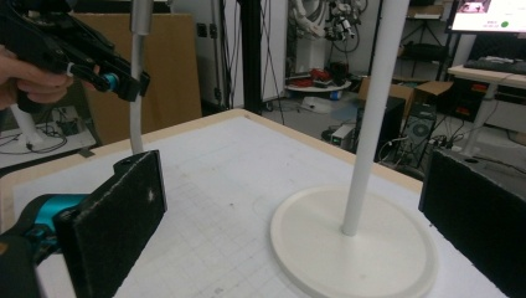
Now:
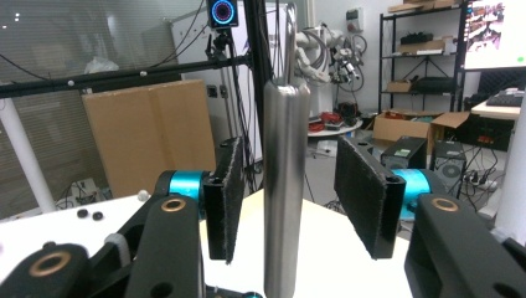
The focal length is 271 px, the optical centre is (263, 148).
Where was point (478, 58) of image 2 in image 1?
[466, 20]
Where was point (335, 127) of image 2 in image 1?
[323, 84]
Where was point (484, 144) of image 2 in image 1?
[460, 116]
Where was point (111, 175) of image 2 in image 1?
[91, 101]
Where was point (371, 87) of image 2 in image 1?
[365, 49]
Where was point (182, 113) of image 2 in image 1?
[168, 47]
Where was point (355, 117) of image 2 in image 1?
[344, 77]
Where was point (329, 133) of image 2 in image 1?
[316, 90]
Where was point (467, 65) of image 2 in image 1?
[454, 26]
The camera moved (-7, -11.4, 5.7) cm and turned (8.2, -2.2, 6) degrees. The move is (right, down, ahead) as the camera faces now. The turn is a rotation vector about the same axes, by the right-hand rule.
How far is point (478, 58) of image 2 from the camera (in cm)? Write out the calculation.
Match in image 1: (466, 20)
Lens distortion: small
With the camera's turn undone = (466, 20) rotated by (-8.2, 2.2, -6) degrees = (457, 42)
Disparity in x = 457 - 478 = -21 px
Pixels from centre = 457 - 263 = 194 px
Depth = (focal length × move right - pixels from centre × move ahead) / disparity = (271 × (-7) - 194 × 5.7) / (-21) = (-1897 - 1105.8) / (-21) = -3002.8 / (-21) = 143.0 cm
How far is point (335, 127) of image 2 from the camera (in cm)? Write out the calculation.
Match in image 1: (323, 84)
Lens distortion: small
With the camera's turn undone = (323, 84) rotated by (-8.2, 2.2, -6) degrees = (327, 117)
Disparity in y = 117 - 127 = -10 px
Pixels from centre = 117 - 148 = -31 px
Depth = (focal length × move down - pixels from centre × move ahead) / disparity = (271 × (-11.4) - (-31) × 5.7) / (-10) = (-3089.4 - (-176.7)) / (-10) = -2912.7 / (-10) = 291.3 cm
